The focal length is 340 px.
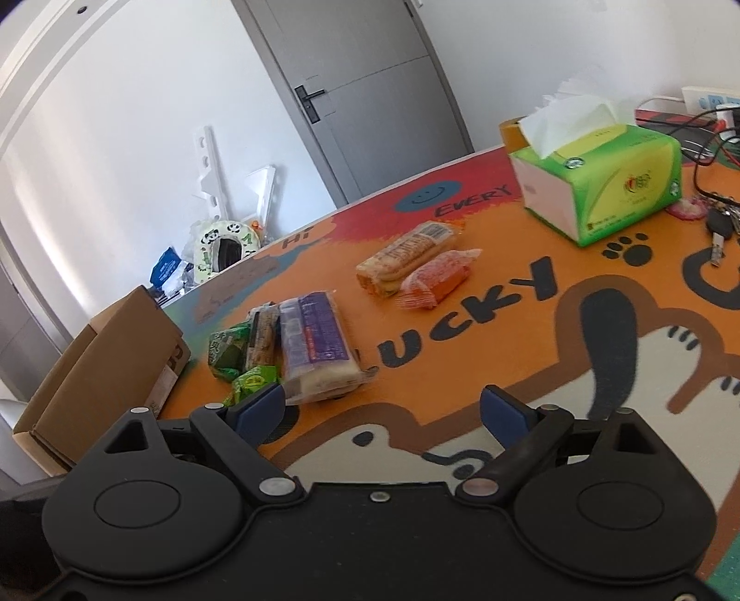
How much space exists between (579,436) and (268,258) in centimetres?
50.8

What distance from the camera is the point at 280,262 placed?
18.77 inches

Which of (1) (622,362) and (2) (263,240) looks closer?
(1) (622,362)

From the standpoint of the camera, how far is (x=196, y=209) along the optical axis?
5.956ft

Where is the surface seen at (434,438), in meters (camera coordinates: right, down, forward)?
(0.027, 0.066, 0.162)

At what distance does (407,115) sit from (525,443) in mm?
1966

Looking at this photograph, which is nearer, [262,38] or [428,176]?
[428,176]

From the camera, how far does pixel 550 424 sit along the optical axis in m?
0.078

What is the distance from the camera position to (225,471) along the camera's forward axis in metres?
0.063

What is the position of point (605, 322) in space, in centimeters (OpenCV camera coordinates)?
(12.9, 1.0, 16.7)

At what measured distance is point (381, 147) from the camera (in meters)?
1.789

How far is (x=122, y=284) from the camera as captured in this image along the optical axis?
1.984 meters

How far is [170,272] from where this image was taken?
189.2 centimetres

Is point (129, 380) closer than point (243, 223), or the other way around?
point (129, 380)

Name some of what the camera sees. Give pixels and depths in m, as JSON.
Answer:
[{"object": "long white-and-purple pack", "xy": [319, 351], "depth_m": 0.209}]

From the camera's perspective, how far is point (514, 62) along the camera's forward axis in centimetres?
90.9

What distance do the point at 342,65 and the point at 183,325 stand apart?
1695 millimetres

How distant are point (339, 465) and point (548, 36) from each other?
107.8 centimetres
